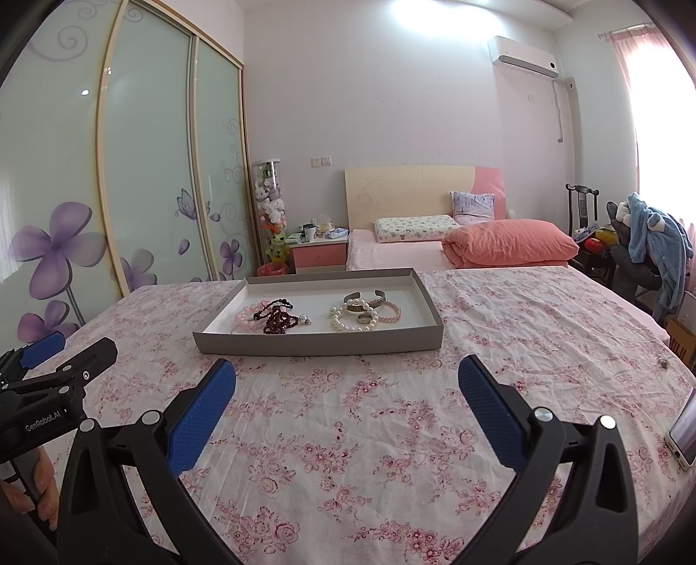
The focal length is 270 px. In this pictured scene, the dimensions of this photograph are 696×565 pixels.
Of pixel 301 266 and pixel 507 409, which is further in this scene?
pixel 301 266

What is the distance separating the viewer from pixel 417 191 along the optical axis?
7.113ft

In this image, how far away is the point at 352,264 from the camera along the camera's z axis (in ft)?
5.17

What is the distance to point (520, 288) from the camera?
0.43 m

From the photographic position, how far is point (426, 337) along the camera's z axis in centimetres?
29.6

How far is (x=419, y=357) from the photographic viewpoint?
296 mm

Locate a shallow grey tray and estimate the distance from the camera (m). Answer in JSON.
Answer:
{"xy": [313, 346], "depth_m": 0.305}

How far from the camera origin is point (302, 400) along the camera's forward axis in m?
0.25

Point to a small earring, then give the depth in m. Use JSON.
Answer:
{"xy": [306, 320], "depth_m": 0.385}

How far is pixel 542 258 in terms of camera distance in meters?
1.07

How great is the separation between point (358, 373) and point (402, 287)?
0.760 ft

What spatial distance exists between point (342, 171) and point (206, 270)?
1396 millimetres

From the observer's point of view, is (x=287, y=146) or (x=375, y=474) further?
(x=287, y=146)

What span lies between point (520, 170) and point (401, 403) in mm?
2768

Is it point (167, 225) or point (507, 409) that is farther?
point (167, 225)

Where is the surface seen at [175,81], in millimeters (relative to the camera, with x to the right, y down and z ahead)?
(-1049, -1224, 1032)

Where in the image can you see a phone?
(685, 435)

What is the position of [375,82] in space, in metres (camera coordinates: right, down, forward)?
(0.245, -1.764, 1.889)

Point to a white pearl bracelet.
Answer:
(348, 324)

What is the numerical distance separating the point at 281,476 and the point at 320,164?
7.725ft

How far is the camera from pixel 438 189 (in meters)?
2.15
